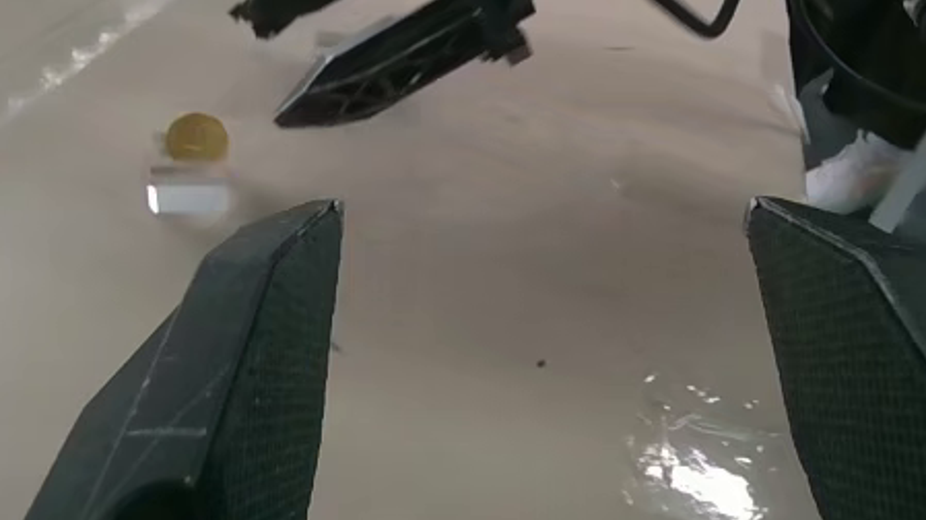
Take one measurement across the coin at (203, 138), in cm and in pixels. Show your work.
True size ~ 2.2 cm
Endpoints: (166, 138), (227, 138)
Size in pixels = 227 - 166 = 61 px
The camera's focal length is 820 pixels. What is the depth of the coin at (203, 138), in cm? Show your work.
Distance = focal length * true size / size in pixels = 820 * 2.2 / 61 = 29.6 cm
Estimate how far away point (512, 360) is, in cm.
26.8
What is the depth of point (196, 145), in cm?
29.5
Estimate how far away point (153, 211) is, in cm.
29.9
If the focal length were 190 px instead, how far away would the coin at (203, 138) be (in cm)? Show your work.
Distance = focal length * true size / size in pixels = 190 * 2.2 / 61 = 6.9 cm
